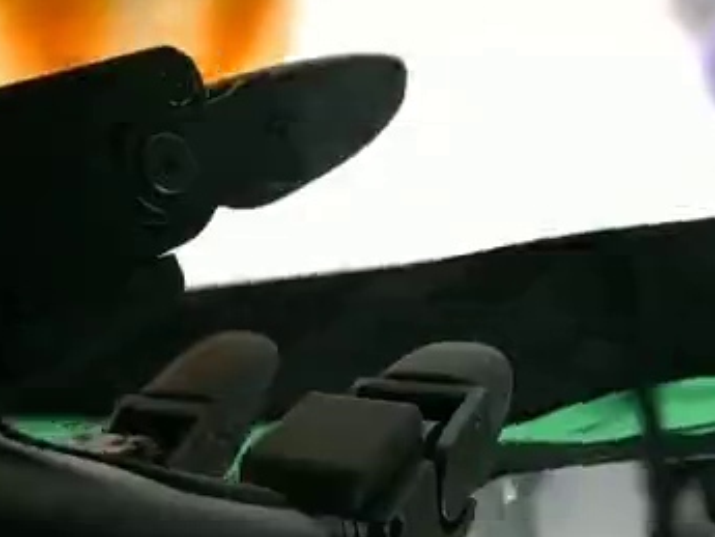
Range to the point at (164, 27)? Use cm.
Approximately 23.1 cm.
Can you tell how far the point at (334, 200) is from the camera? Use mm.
Approximately 461 mm.
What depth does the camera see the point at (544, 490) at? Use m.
Approximately 1.587 m.
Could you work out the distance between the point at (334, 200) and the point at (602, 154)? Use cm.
Approximately 14.5 cm.
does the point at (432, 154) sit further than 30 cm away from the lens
Yes.
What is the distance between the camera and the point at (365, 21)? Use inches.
Approximately 11.2 in.
